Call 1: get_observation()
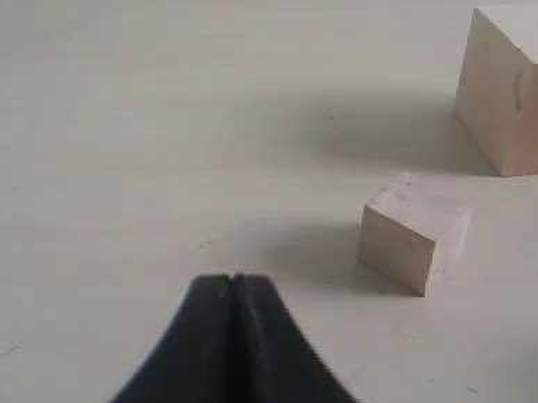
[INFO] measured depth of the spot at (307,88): 515 mm
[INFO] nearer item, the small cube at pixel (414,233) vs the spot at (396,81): the small cube at pixel (414,233)
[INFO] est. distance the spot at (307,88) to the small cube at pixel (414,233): 206 mm
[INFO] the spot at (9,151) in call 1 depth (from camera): 445 mm
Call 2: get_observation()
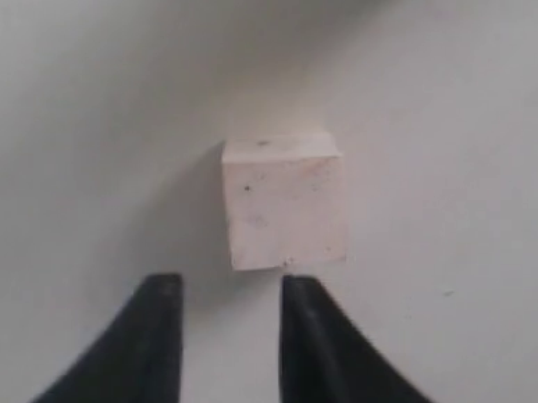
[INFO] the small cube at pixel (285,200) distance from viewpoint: 229 mm
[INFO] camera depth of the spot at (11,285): 280 mm
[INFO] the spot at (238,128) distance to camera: 261 mm
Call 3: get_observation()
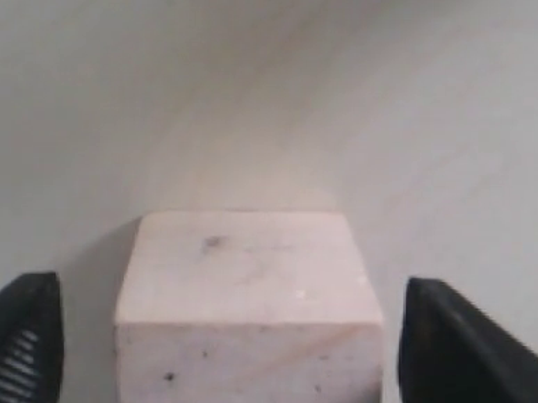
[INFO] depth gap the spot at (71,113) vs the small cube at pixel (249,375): 23 mm
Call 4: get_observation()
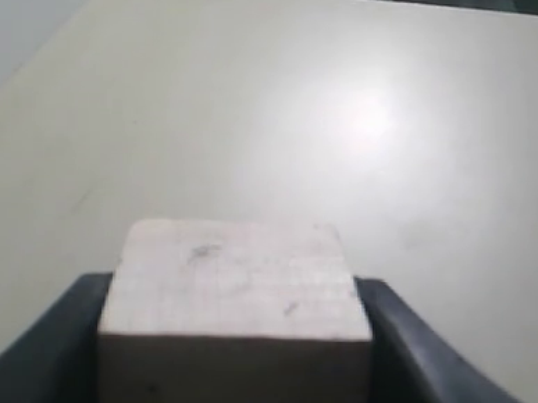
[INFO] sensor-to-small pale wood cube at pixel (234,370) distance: 95 mm
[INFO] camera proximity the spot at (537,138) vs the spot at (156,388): the spot at (156,388)
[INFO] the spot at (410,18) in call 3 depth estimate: 126 mm
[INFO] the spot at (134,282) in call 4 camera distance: 105 mm
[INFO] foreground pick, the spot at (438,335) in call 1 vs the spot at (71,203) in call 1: the spot at (438,335) in call 1
